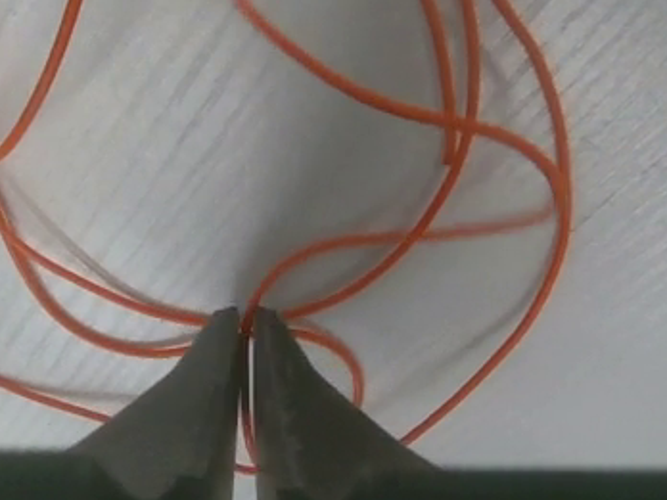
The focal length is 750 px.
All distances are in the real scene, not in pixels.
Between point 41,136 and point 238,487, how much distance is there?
93mm

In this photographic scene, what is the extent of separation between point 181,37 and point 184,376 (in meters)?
0.061

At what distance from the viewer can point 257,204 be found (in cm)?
14.3

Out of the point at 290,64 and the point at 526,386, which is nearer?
the point at 290,64

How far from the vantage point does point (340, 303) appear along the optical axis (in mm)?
153

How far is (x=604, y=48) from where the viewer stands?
12.6cm

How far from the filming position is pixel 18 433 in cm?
17.8

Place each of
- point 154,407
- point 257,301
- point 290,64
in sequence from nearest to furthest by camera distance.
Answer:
point 154,407, point 290,64, point 257,301

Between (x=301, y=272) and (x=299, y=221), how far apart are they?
1.1 cm

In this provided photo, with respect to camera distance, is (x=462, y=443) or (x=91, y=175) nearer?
(x=91, y=175)

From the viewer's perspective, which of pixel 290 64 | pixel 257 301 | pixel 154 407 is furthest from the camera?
pixel 257 301

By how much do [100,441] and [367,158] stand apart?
75 mm

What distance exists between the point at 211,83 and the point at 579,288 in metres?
0.079

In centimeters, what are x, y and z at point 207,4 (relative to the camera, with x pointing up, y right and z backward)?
(4.2, -2.2, -12.6)

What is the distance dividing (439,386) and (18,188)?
9.6 cm

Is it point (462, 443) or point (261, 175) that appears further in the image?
point (462, 443)

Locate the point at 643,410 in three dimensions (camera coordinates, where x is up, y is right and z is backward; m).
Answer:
(-0.033, 0.062, -0.159)

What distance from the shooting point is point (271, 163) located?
5.49 inches

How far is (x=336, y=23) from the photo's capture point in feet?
0.416

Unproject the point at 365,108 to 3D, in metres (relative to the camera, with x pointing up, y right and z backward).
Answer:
(0.025, 0.005, -0.133)

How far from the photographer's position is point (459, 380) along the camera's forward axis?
0.159 metres

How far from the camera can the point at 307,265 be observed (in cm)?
14.9

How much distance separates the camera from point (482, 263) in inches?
5.75
